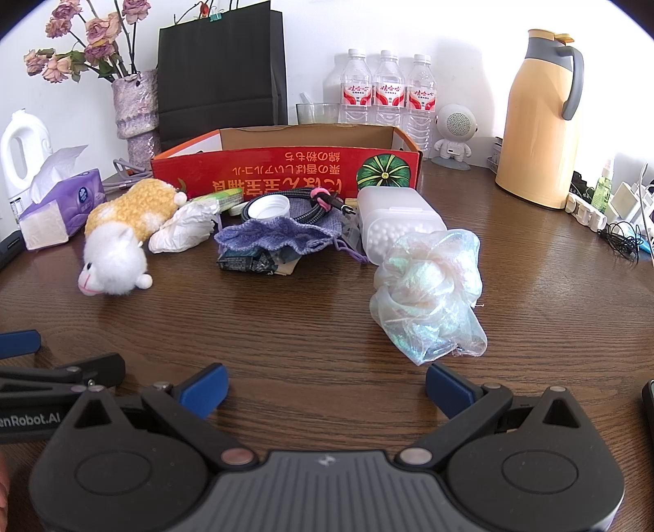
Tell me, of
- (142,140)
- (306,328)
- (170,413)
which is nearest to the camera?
(170,413)

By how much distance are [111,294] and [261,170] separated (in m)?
0.205

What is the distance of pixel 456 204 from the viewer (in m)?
0.365

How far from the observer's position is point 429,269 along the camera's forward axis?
0.483 feet

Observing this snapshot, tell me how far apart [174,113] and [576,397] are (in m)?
0.715

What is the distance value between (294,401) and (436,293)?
0.297ft

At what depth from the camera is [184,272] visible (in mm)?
237

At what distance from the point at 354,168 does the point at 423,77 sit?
0.347m

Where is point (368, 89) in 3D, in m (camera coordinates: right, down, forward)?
(0.076, -0.388, 0.477)

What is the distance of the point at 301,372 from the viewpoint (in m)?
0.162

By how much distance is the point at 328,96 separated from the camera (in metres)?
0.537

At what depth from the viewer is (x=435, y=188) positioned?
0.409m

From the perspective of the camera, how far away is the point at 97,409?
0.065 meters

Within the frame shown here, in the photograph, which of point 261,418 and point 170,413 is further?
point 261,418

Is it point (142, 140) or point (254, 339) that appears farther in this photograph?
point (142, 140)

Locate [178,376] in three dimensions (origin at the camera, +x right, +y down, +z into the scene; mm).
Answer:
(-86, 47, 156)

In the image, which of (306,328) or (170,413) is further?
(306,328)

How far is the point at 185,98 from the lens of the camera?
0.453 meters

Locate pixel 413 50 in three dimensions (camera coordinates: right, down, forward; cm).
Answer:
(17.0, -49.2, 44.9)

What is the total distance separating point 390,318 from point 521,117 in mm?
450

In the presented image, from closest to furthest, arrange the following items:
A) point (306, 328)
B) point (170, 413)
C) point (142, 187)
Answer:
point (170, 413) < point (306, 328) < point (142, 187)

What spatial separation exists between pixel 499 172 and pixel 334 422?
1.685ft

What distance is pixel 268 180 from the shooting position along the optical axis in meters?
0.322
